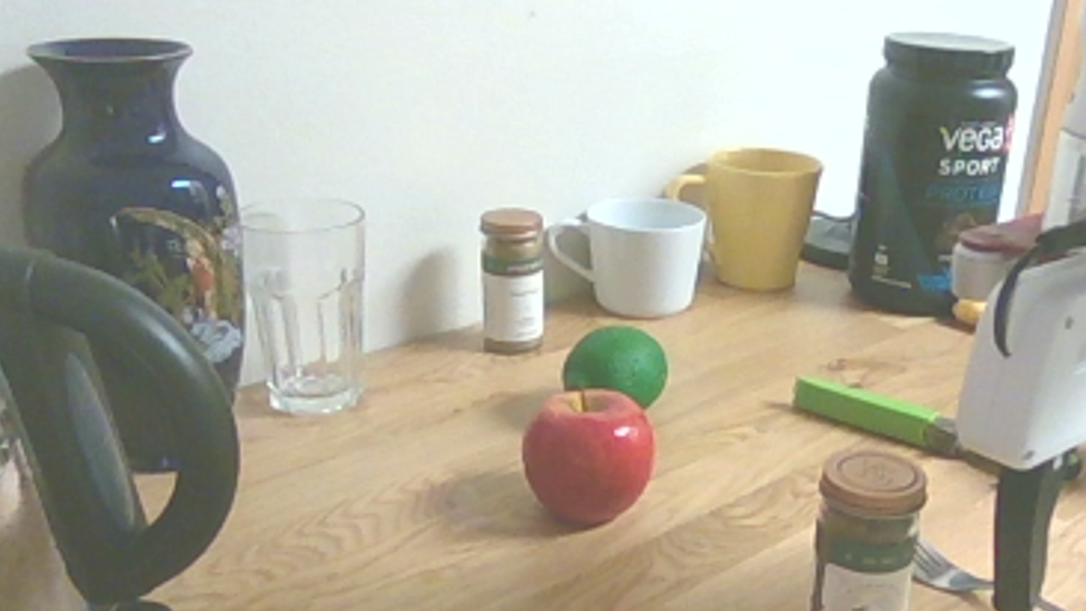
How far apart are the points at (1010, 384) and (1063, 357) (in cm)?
2.3
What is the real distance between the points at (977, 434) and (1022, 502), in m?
0.06
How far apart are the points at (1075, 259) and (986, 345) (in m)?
0.05
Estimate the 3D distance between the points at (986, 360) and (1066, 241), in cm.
5.6
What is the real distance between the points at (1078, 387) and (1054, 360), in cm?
2.9
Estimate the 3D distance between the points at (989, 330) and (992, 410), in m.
0.03
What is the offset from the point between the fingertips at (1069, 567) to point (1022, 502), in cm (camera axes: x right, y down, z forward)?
-4.1, -3.8, -5.7
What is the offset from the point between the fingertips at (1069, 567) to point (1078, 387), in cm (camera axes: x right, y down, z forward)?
-3.2, -8.9, -10.1
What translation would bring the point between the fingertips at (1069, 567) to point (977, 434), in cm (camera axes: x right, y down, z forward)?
-7.3, -6.9, -9.8
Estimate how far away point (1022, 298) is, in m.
0.45
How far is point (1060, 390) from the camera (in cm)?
46.9
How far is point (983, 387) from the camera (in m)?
0.47
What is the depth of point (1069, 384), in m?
0.47
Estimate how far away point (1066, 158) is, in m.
0.49
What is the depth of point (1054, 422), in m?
0.47
